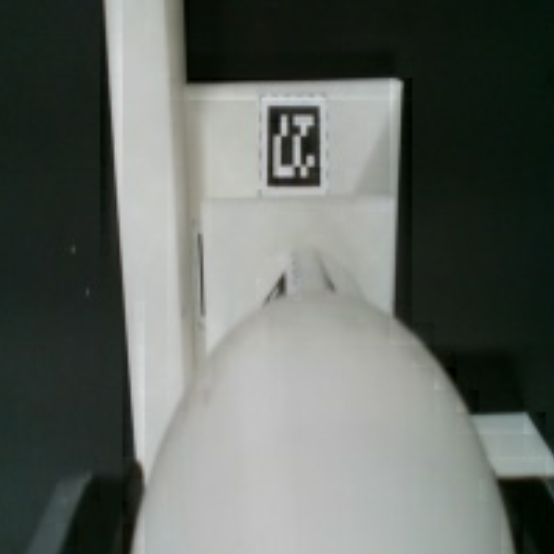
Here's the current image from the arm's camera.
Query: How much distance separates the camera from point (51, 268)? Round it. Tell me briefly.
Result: That's 0.20 m.
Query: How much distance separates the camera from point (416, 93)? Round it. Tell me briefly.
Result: That's 0.18 m.
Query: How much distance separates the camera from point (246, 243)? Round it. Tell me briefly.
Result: That's 0.13 m.
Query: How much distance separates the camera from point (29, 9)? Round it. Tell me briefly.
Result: That's 0.18 m.
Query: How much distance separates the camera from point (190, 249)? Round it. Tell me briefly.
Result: That's 0.18 m.
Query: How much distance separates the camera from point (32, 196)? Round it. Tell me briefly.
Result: That's 0.19 m.
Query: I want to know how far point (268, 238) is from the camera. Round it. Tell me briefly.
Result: I'd say 0.13 m.
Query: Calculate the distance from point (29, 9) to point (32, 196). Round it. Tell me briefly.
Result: About 0.04 m, straight-line.
